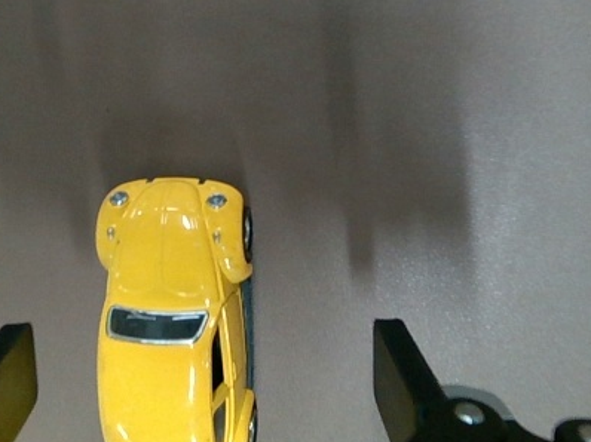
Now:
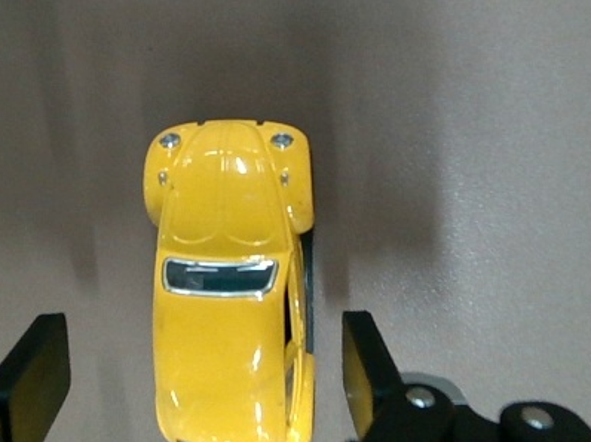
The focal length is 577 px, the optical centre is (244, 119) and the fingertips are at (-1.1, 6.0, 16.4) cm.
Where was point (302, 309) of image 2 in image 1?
[236, 350]
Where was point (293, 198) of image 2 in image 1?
[224, 254]
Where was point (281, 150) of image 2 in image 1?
[215, 210]
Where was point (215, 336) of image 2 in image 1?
[152, 379]
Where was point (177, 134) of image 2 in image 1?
[126, 192]
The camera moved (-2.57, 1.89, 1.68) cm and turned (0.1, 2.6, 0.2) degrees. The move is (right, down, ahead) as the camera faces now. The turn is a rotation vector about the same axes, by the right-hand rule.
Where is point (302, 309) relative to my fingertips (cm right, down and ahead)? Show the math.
In image 1: (236, 350)
Lens distortion: small
Corrected for the turn = (236, 350) rotated by (-0.1, -2.6, -0.2) degrees = (211, 352)
Parallax in x = 211 - 302 = -91 px
Pixels from centre = 211 - 244 = -33 px
Depth = (focal length × move right - pixels from centre × move ahead) / parallax = (577 × (-2.57) - (-33) × 1.68) / (-91) = (-1482.89 - (-55.44)) / (-91) = -1427.45 / (-91) = 15.7 cm
Right of the camera = (x - centre x) × depth / focal length = (302 - 244) × 15.7 / 577 = 1.6 cm
Down from the camera = (y - centre y) × depth / focal length = (309 - 119) × 15.7 / 577 = 5.2 cm
From the fingertips = (right, down, depth) - fingertips = (1.6, 5.2, 15.7) - (-1.1, 6.0, 16.4) = (2.7, -0.8, -0.7) cm
Between the fingers? maybe
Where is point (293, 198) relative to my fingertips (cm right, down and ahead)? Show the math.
In image 1: (224, 254)
Lens distortion: small
Corrected for the turn = (224, 254) rotated by (-0.1, -2.6, -0.2) degrees = (198, 256)
Parallax in x = 198 - 293 = -95 px
Pixels from centre = 198 - 244 = -46 px
Depth = (focal length × move right - pixels from centre × move ahead) / parallax = (577 × (-2.57) - (-46) × 1.68) / (-95) = (-1482.89 - (-77.28)) / (-95) = -1405.61 / (-95) = 14.8 cm
Right of the camera = (x - centre x) × depth / focal length = (293 - 244) × 14.8 / 577 = 1.3 cm
Down from the camera = (y - centre y) × depth / focal length = (198 - 119) × 14.8 / 577 = 2.0 cm
From the fingertips = (right, down, depth) - fingertips = (1.3, 2.0, 14.8) - (-1.1, 6.0, 16.4) = (2.4, -4.0, -1.6) cm
Between the fingers? no
